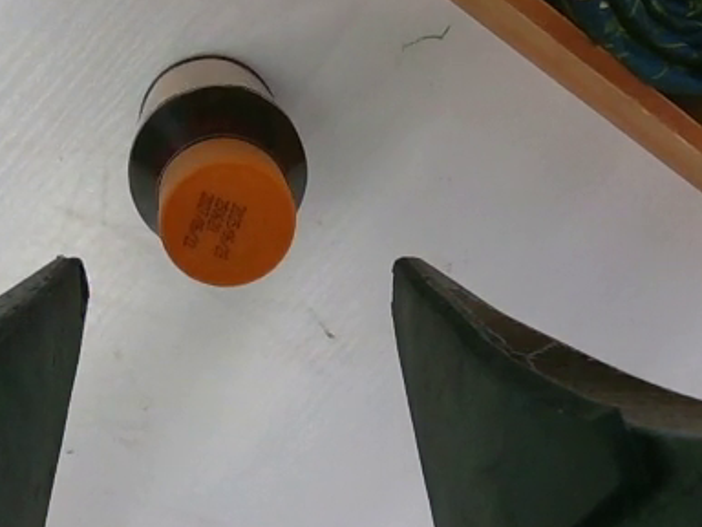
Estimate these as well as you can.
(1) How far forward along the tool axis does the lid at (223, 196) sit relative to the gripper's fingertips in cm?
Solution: 0.9
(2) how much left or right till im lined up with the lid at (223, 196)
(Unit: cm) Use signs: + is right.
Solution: -0.3
